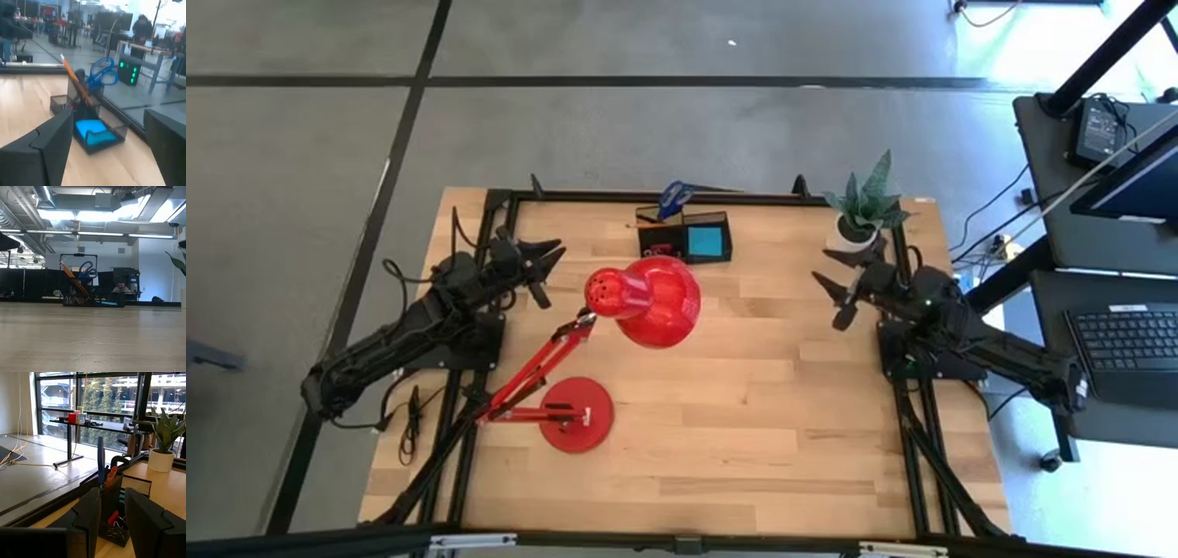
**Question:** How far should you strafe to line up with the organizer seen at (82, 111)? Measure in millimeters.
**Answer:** Just about 36 mm to the left.

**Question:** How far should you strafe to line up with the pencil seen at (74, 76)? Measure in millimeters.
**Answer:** Just about 62 mm to the left.

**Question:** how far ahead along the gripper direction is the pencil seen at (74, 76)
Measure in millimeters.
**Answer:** About 347 mm along the axis.

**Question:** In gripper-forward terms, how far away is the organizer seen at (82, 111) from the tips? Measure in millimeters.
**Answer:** I'd say 281 mm.

